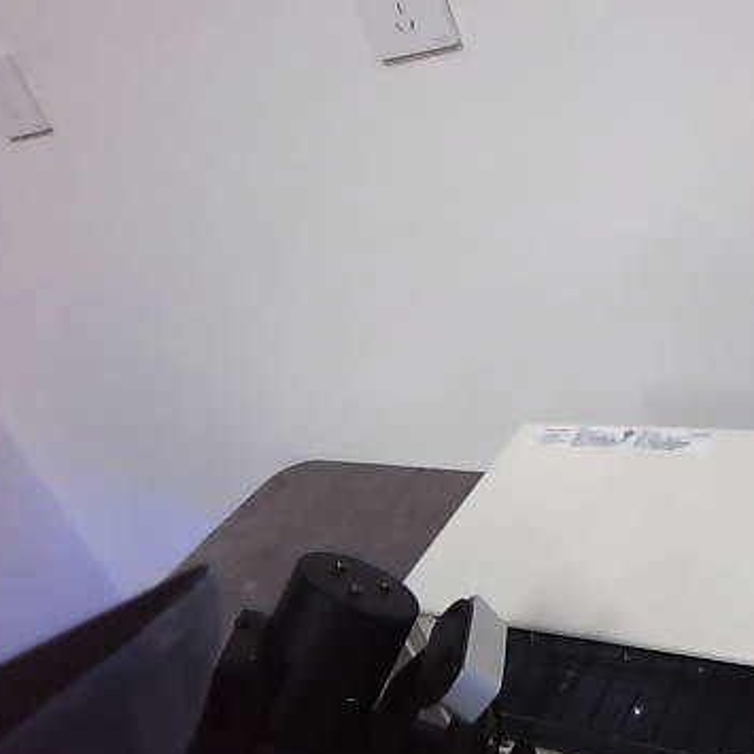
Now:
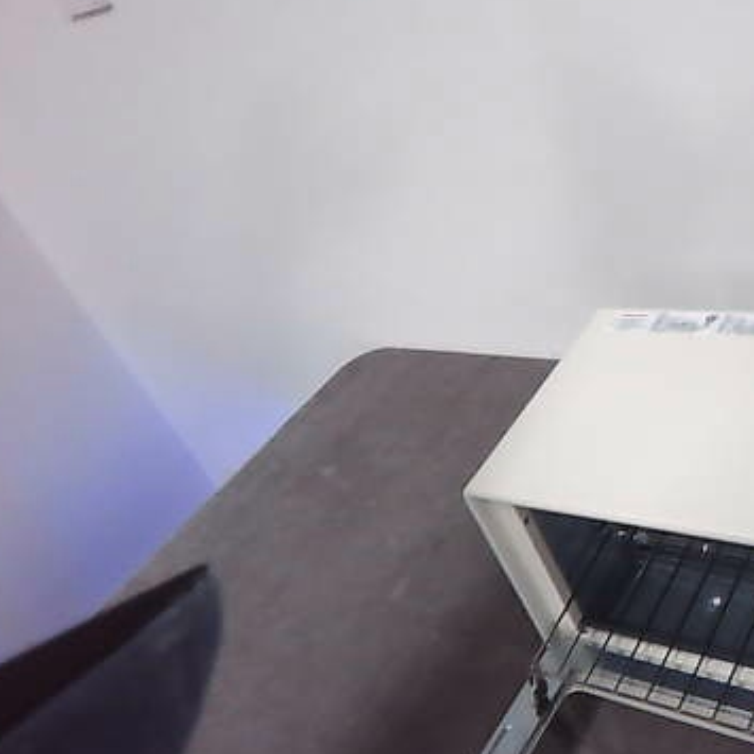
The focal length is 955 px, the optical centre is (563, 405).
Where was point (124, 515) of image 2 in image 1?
[29, 636]
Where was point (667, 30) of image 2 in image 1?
[586, 170]
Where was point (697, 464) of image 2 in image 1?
[617, 573]
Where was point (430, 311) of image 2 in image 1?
[358, 425]
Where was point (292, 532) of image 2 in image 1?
hidden
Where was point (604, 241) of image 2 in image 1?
[528, 359]
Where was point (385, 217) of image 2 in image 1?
[315, 335]
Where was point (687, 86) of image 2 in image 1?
[604, 219]
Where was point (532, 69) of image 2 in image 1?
[460, 200]
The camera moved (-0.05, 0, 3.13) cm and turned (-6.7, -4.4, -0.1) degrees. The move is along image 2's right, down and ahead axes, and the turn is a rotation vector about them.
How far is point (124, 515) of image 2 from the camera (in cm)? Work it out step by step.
Match in image 1: (29, 636)
Lens distortion: small
Without the rotation = (29, 636) rotated by (6.7, 4.4, 0.1) degrees = (131, 513)
Shift in x = 131 − 124 = 7 px, too small to triangulate
Estimated depth ≈ 168.2 cm
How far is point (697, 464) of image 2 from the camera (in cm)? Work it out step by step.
Match in image 1: (617, 573)
Lens distortion: small
Without the rotation = (617, 573) rotated by (6.7, 4.4, 0.1) degrees = (690, 461)
Shift in x = 690 − 697 = -7 px, too small to triangulate
Estimated depth ≈ 57.4 cm
